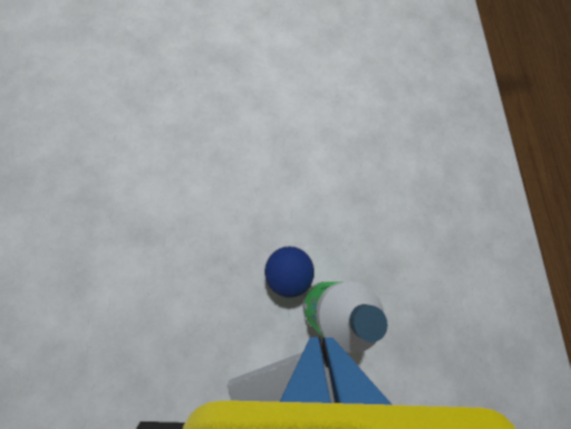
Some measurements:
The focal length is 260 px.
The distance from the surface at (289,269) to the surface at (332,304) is 7.3cm.
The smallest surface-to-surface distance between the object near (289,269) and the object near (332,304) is 0.6cm.
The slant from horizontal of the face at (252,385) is 0 deg.
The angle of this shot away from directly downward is 15 deg.
